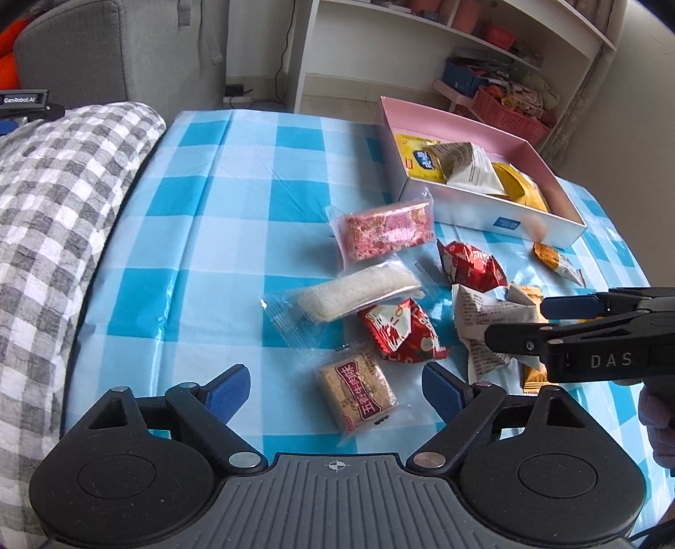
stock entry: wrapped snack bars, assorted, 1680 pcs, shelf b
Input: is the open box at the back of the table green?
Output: no, the open box is pink.
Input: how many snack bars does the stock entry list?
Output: 1680 pcs
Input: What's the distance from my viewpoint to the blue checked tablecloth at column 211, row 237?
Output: 231 mm
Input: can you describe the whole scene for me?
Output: a table with a checked plastic cover has several wrapped snacks scattered on it, with an open box holding more packets at the back. black gripper parts show at the bottom and on the right. a chair or sofa and some shelves are in the background, with a checked cloth on the left.
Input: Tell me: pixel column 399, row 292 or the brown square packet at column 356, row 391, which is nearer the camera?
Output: the brown square packet at column 356, row 391
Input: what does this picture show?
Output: a robot-style gripper facing a table of individually wrapped snacks, with a box of more packets behind them.
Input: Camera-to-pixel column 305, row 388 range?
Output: 186 mm
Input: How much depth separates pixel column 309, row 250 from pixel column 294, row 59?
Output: 492 mm
